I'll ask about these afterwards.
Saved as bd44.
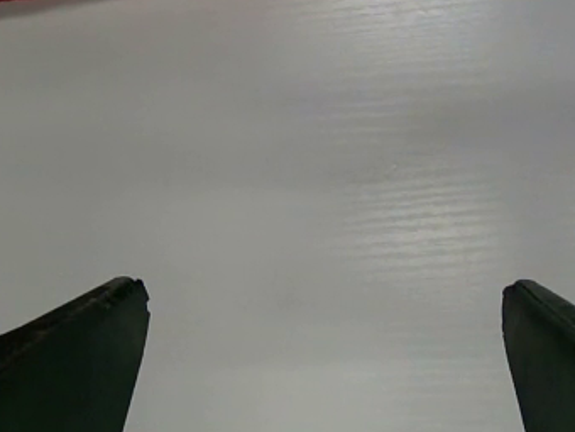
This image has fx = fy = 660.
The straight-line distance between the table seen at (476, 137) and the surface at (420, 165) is 0.9 inches.
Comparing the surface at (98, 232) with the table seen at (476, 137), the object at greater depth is the surface at (98, 232).
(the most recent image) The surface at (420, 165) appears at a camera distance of 9.1 inches.
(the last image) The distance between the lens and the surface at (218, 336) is 11.2 inches.
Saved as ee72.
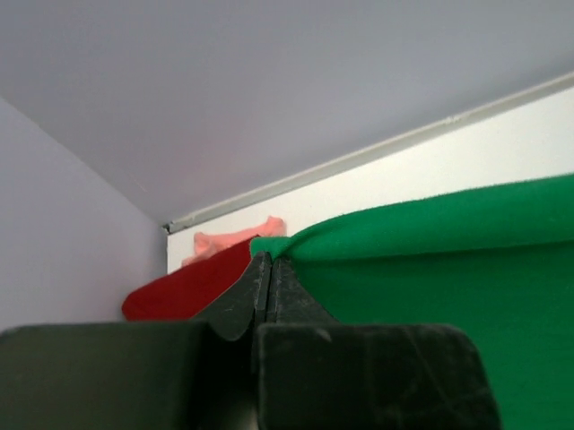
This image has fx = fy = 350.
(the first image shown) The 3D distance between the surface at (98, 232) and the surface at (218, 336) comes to 2.6 inches.
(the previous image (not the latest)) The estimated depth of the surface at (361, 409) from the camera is 10.8 inches.
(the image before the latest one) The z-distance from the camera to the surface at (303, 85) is 9.3 inches.
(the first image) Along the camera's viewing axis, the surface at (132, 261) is 11.2 inches out.
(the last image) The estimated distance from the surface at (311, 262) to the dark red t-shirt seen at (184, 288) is 16.4 inches.
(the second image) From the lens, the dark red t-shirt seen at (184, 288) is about 20.8 inches away.
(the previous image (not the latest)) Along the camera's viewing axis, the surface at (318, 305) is 10.4 inches out.
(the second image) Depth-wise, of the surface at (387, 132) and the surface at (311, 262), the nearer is the surface at (311, 262).
